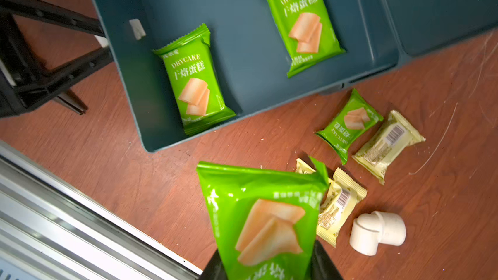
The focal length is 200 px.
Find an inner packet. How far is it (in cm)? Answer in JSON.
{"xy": [357, 118], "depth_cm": 25.1}
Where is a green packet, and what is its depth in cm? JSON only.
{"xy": [297, 5], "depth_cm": 20.7}
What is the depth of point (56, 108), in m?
0.247
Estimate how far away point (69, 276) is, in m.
0.256
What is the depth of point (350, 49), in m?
0.229
